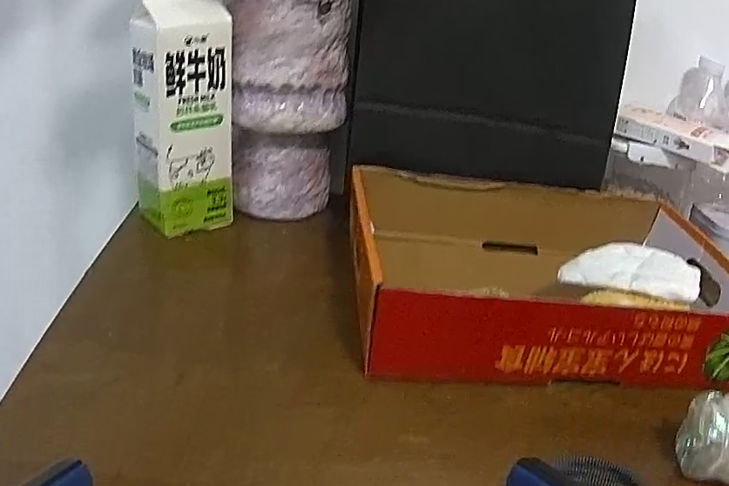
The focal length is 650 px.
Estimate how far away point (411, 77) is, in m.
0.564
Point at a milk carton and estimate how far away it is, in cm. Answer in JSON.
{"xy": [179, 31], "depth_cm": 50.7}
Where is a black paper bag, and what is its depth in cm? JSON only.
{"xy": [494, 23], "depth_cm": 53.0}
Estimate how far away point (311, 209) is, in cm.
65.0
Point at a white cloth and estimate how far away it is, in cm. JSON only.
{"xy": [630, 267], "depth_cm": 46.2}
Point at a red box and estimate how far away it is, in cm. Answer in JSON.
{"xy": [460, 294], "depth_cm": 38.9}
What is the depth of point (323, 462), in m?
0.360
